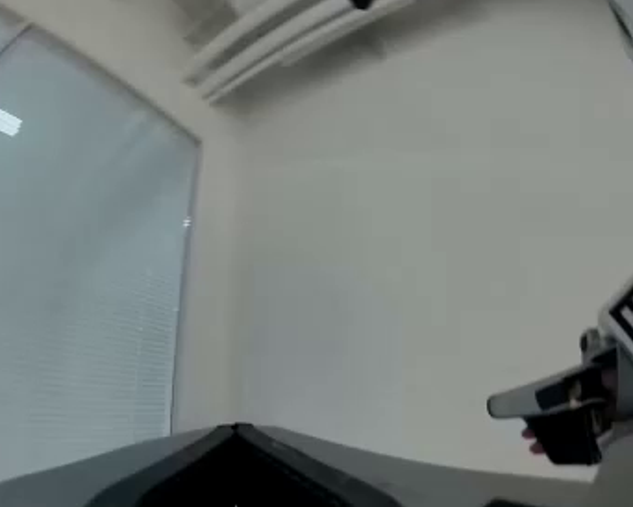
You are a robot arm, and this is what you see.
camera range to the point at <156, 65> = 1.24 m
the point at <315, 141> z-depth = 1.47 m
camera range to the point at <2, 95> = 0.50 m
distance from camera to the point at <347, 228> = 1.20 m
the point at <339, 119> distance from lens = 1.46 m
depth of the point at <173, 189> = 1.19 m
